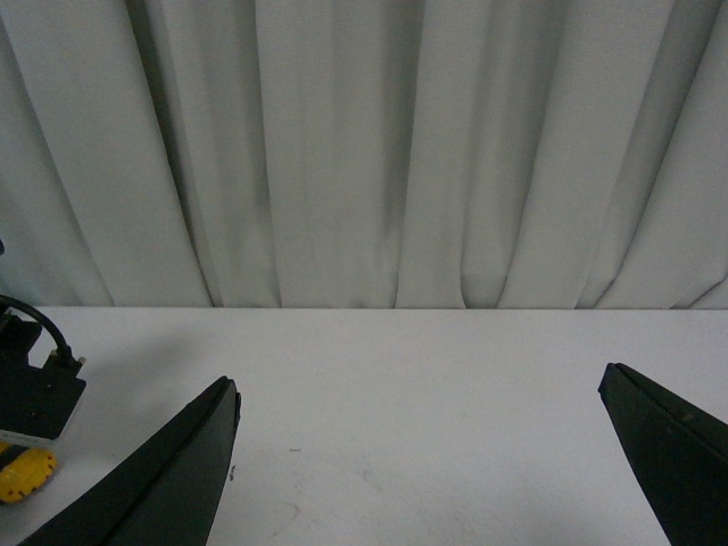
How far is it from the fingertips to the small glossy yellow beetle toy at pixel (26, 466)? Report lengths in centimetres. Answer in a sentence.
The small glossy yellow beetle toy at pixel (26, 466) is 39.4 cm away.

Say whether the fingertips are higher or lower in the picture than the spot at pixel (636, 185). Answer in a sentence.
In the picture, the fingertips appear lower than the spot at pixel (636, 185).

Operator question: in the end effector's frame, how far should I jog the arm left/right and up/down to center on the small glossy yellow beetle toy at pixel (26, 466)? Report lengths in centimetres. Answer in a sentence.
Aligning the claw with the small glossy yellow beetle toy at pixel (26, 466) in the gripper frame takes 27.5 cm left and 23.6 cm down.

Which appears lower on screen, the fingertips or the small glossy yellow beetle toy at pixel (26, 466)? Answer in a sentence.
In the photo, the small glossy yellow beetle toy at pixel (26, 466) appears lower than the fingertips.

